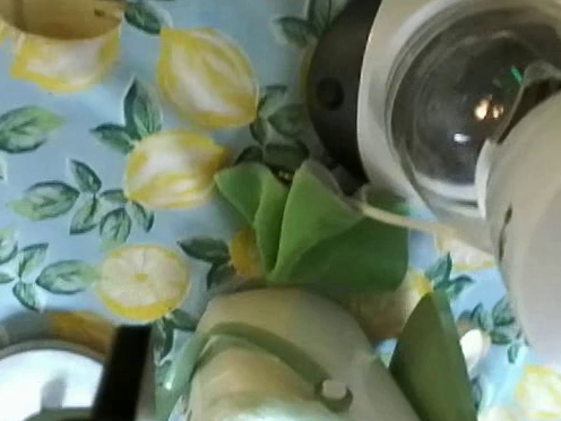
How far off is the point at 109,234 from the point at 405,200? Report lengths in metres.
0.233 m.
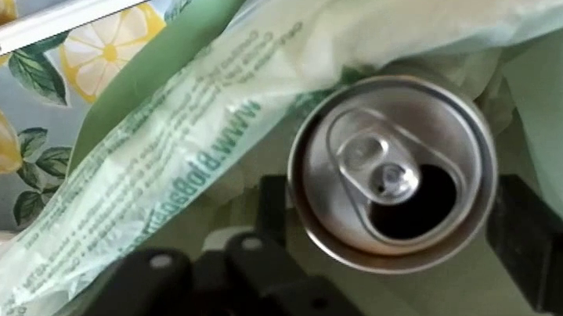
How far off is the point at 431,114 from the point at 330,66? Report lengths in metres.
0.033 m.
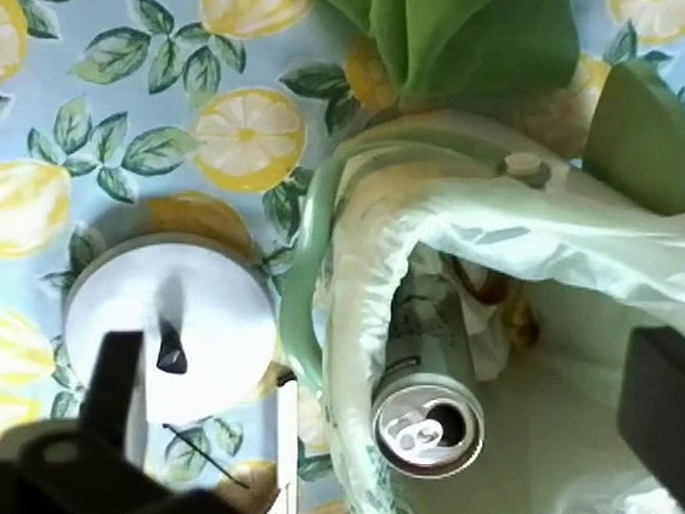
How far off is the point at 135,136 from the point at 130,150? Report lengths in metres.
0.010 m.
